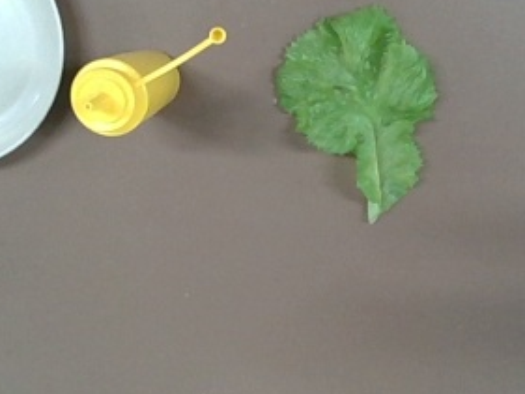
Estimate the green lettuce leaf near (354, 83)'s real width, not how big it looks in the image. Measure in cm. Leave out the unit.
11.1

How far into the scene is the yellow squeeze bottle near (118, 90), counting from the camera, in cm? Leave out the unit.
42.8

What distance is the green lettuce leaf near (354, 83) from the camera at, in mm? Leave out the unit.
568

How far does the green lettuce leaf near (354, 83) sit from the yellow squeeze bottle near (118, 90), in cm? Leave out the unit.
20.7

